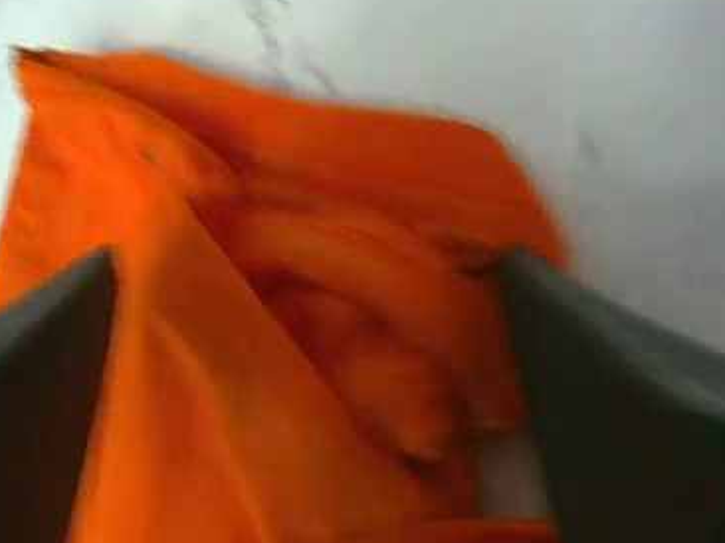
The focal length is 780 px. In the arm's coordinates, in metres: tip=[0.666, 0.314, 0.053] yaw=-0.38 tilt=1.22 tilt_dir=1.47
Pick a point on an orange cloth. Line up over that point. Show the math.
Orange cloth: at (310, 369)
Going straight down, the gripper lands at: (349, 278)
Gap right in the picture ≈ -0.006 m
Gap up in the picture ≈ -0.018 m
Picture right, in the arm's axes = (cos(yaw), sin(yaw)) = (cos(-0.38), sin(-0.38)) = (0.929, -0.371)
Picture up, in the arm's axes = (-sin(yaw), cos(yaw)) = (0.371, 0.929)
Move = gap right · picture right + gap up · picture up = -0.006 · (0.929, -0.371) + (-0.018) · (0.371, 0.929) = (-0.012, -0.014) m
Goal = tip + move = (0.666, 0.314) + (-0.012, -0.014) = (0.654, 0.300) m
Distance to move = √((-0.012)² + (-0.014)²) = 0.018 m
Lined up before moving (within 0.02 m)? 0.018 < 0.02, so yes
